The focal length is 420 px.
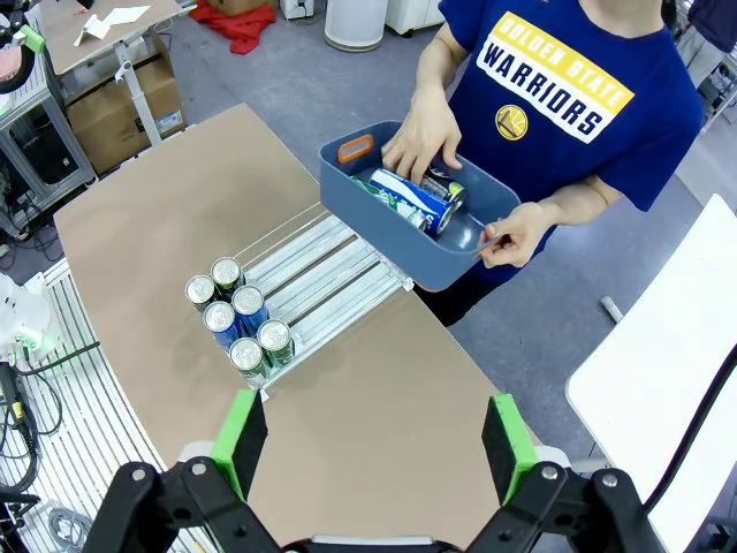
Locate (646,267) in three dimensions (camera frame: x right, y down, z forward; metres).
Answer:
(1.485, -0.104, 1.793)

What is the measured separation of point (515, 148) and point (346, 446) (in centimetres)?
62.2

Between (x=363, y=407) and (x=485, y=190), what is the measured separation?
44.3 cm

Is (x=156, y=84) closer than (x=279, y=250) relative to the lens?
No

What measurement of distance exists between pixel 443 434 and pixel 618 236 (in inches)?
68.82

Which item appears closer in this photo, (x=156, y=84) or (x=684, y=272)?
(x=684, y=272)

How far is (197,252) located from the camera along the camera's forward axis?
891 mm

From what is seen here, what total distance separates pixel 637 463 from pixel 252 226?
907 mm

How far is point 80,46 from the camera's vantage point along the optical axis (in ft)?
4.591

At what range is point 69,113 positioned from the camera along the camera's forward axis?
6.071ft

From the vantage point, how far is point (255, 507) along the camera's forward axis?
675mm

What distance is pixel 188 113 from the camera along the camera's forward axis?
2328 millimetres

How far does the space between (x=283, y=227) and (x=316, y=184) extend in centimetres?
13.2

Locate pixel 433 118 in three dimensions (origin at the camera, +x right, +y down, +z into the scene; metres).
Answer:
(0.129, -0.286, 0.659)

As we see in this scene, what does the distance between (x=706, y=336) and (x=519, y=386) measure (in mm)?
1011

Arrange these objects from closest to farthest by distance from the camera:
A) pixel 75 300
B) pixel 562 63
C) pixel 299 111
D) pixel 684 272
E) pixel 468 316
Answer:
pixel 562 63
pixel 684 272
pixel 75 300
pixel 468 316
pixel 299 111

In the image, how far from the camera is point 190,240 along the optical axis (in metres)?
0.904

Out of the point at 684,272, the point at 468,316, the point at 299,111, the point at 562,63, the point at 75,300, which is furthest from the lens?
the point at 299,111

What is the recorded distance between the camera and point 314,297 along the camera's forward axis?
0.829 meters

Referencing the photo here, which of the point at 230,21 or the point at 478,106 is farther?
the point at 230,21

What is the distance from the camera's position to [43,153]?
6.045ft

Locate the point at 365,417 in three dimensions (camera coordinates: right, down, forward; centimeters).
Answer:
(1.6, 23.3, 73.4)

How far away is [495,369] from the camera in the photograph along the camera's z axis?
1648 millimetres
